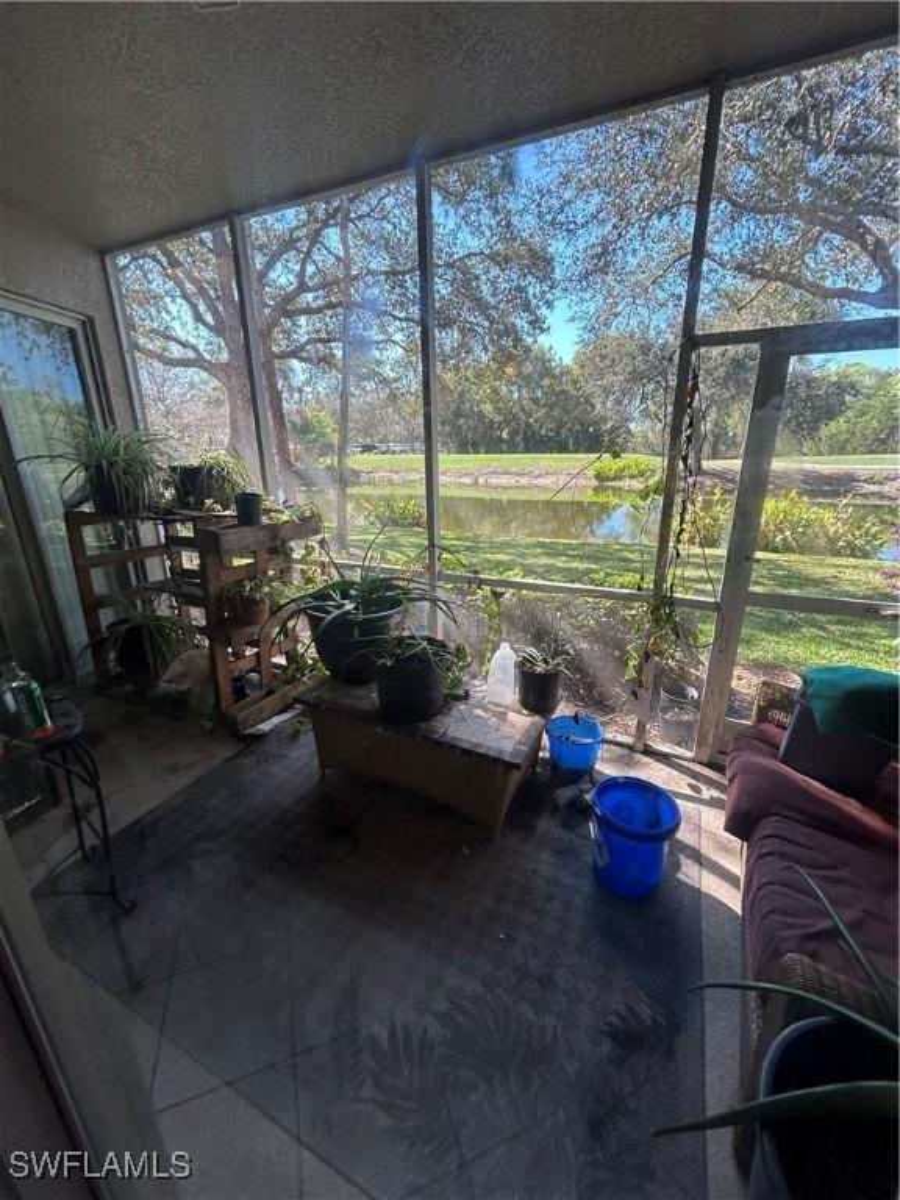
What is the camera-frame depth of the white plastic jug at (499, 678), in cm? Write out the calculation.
Edges: (503, 641), (503, 707)
Physical span parallel to the image plane ≈ 27.3 cm
Span in pixels = 707 − 641 = 66 px
Focal length ≈ 470 px
Depth = focal length × physical span ÷ span in pixels = 470 × 27.3 ÷ 66 = 194.4 cm
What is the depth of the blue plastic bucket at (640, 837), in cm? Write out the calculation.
Edges: (635, 776), (635, 899)
Physical span parallel to the image plane ≈ 37.2 cm
Span in pixels = 899 − 776 = 123 px
Depth = focal length × physical span ÷ span in pixels = 470 × 37.2 ÷ 123 = 142.1 cm
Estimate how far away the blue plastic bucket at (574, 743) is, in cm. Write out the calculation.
Edges: (578, 713), (578, 774)
Physical span parallel to the image plane ≈ 24.4 cm
Span in pixels = 774 − 713 = 61 px
Depth = focal length × physical span ÷ span in pixels = 470 × 24.4 ÷ 61 = 188.0 cm
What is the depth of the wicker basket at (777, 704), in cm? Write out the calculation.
Edges: (779, 681), (770, 725)
Physical span parallel to the image plane ≈ 15.5 cm
Span in pixels = √((779 − 770)² + (725 − 681)²) = 45 px
Depth = focal length × physical span ÷ span in pixels = 470 × 15.5 ÷ 45 = 161.9 cm
